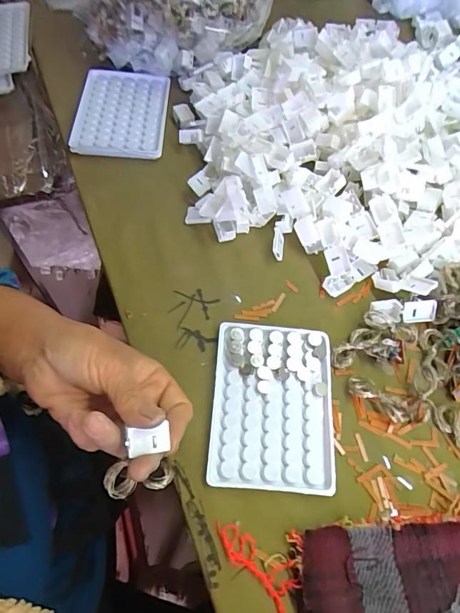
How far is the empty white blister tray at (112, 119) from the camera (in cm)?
46.1
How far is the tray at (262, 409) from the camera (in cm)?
33.0
